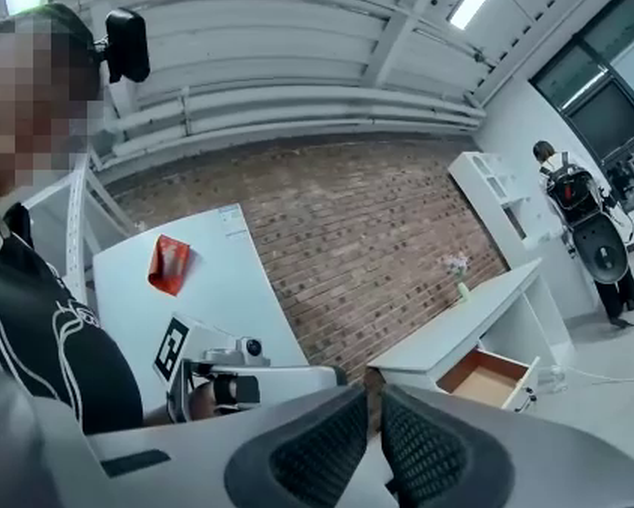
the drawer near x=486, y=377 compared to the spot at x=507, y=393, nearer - the spot at x=507, y=393
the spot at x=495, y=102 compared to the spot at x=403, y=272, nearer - the spot at x=403, y=272
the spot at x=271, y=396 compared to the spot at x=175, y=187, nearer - the spot at x=271, y=396
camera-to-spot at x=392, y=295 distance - 4.9 ft
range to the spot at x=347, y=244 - 5.2 ft
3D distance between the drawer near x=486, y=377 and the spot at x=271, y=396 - 3.6 ft
